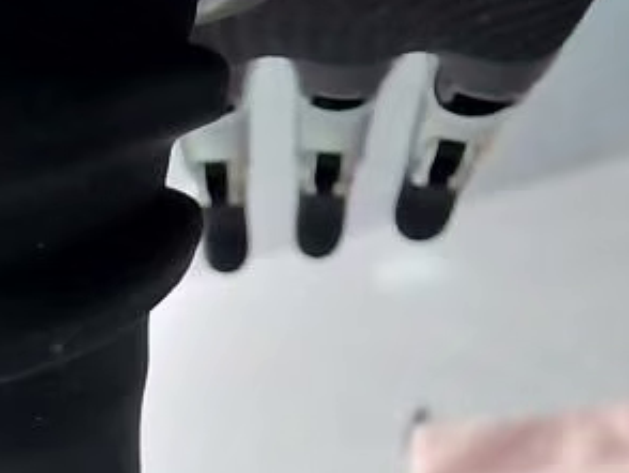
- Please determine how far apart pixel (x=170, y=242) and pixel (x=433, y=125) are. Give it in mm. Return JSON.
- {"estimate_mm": 84}
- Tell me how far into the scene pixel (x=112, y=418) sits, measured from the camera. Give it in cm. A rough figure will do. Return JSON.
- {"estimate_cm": 7}
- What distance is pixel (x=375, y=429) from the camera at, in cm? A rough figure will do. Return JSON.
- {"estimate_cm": 74}
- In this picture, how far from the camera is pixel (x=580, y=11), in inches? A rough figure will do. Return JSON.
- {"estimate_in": 4}
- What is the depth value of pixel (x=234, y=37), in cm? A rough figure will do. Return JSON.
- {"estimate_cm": 10}
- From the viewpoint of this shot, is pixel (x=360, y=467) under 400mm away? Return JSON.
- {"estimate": false}
